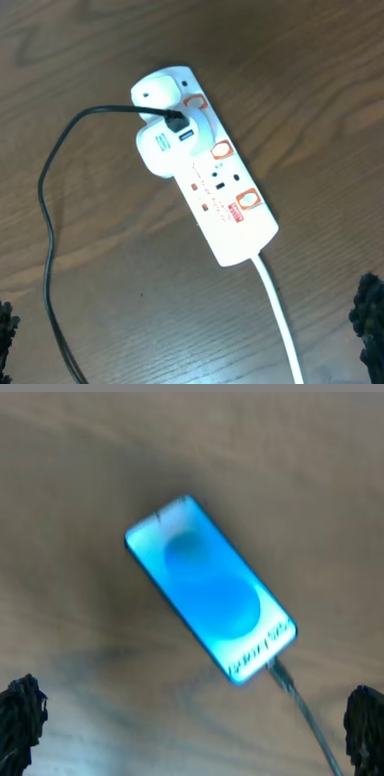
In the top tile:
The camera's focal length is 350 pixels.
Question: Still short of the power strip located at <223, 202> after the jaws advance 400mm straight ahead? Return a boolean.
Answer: false

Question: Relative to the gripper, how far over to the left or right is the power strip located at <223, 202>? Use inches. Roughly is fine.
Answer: 2in to the right

